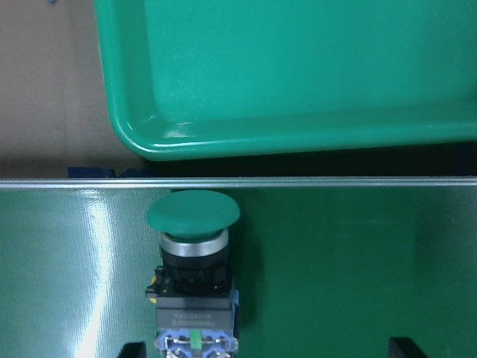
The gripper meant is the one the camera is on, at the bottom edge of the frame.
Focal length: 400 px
The in-plane displacement between the gripper axis and the green button at column 193, row 283 amounts to 3 centimetres left and 2 centimetres up.
Counting only the direction the gripper points, the green button at column 193, row 283 is ahead of the jaw tips by 1 centimetre.
